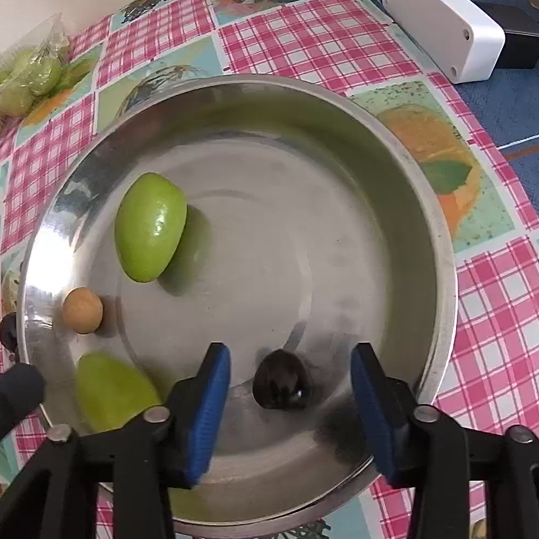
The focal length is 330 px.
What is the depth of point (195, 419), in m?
0.077
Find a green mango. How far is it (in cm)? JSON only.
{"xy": [150, 233], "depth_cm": 14.9}
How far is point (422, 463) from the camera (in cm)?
6.5
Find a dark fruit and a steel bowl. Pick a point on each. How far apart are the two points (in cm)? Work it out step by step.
Dark fruit: pixel (281, 378), depth ≈ 12.6 cm
Steel bowl: pixel (420, 231), depth ≈ 12.8 cm
Gap in the image plane ≈ 8.1 cm
Depth gap = 12.8 - 12.6 = 0.2 cm
Distance = sqrt(gap in the image plane^2 + depth gap^2) = sqrt(8.1^2 + 0.2^2) = 8.1 cm
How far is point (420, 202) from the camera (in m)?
0.127
